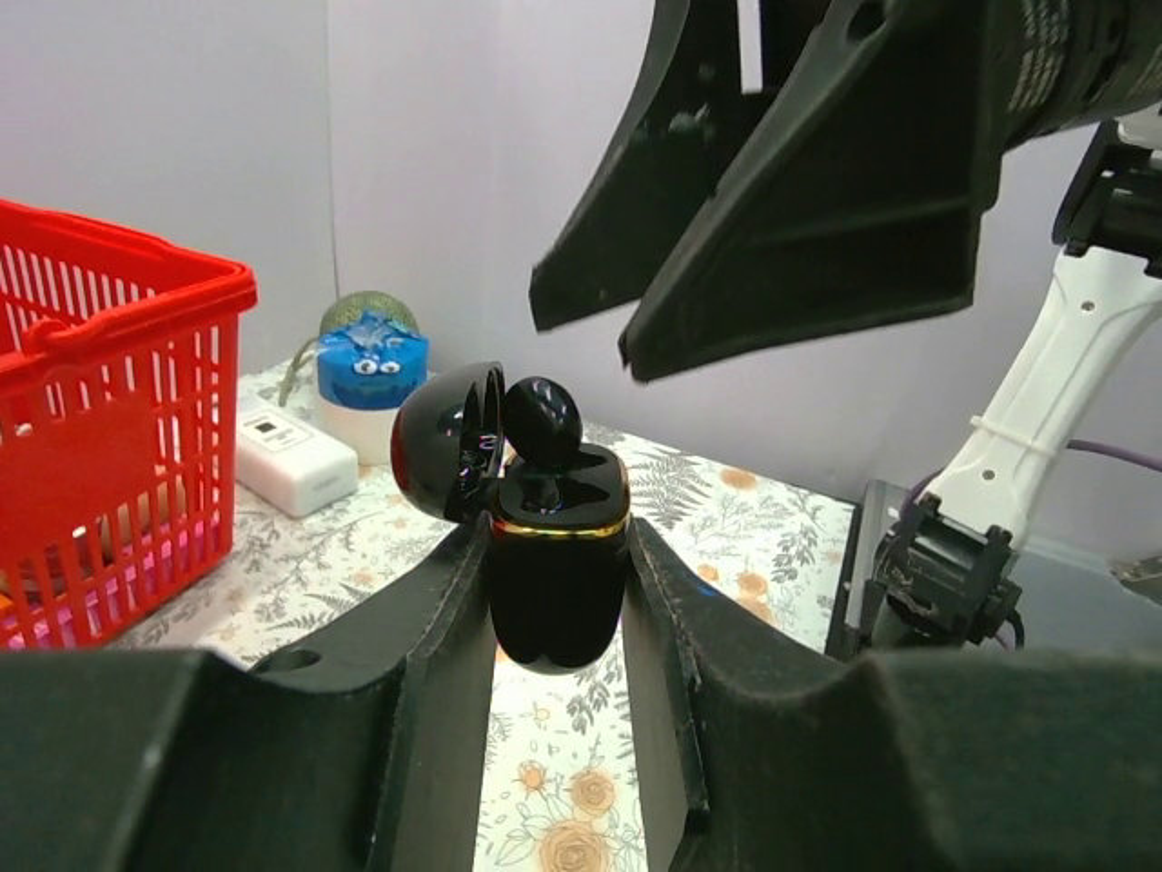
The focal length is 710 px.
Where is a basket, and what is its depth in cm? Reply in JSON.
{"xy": [118, 318], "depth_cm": 39.0}
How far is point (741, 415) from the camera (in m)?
0.833
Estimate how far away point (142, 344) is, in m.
0.409
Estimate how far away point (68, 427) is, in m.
0.397
